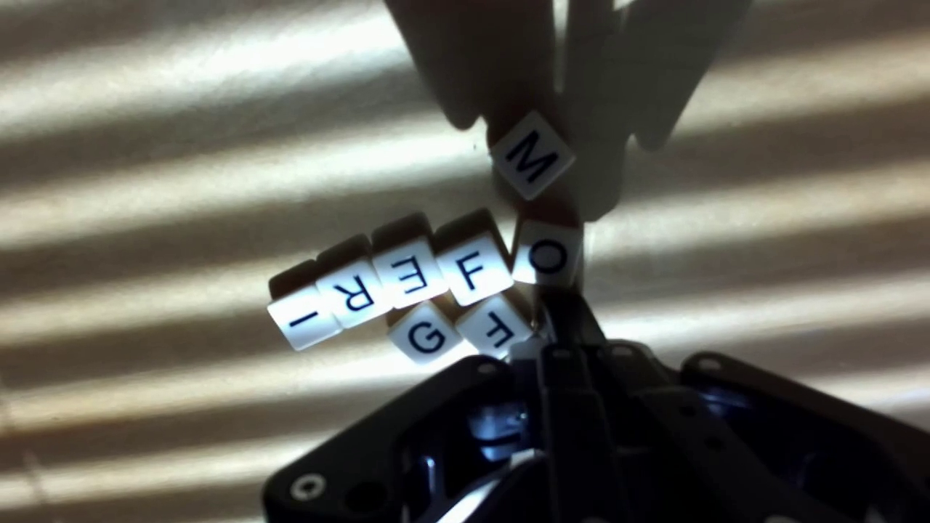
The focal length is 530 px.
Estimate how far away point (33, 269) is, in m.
0.172
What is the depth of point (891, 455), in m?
0.092
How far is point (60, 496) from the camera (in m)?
0.206
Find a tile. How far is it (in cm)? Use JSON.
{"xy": [531, 155], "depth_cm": 14.8}
